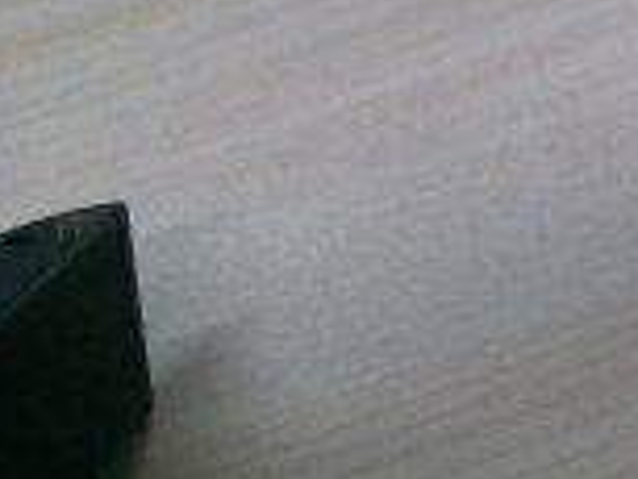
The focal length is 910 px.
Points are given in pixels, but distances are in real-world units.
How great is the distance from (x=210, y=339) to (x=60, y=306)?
0.097 feet

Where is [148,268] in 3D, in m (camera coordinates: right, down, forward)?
(-0.019, 0.003, 0.113)

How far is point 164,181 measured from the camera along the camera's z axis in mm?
116

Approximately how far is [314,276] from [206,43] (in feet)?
0.122

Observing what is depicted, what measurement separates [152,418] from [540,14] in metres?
0.069

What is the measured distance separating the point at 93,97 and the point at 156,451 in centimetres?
4.7

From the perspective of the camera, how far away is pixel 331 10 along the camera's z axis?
0.401ft

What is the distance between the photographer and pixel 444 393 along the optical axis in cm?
9.9

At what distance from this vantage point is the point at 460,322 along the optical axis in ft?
0.334

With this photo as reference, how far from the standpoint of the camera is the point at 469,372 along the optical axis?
0.326 feet

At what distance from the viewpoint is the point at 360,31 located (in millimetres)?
120

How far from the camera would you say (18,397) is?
0.075 meters

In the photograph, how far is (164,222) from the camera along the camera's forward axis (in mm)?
114

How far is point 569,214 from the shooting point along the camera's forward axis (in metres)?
0.104

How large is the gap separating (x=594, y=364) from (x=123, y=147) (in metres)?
0.064

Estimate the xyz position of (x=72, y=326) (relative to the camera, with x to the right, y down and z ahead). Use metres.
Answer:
(-0.020, 0.007, 0.081)

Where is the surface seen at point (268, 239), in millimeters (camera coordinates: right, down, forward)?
(-5, 0, 111)

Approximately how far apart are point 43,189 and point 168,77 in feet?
0.068
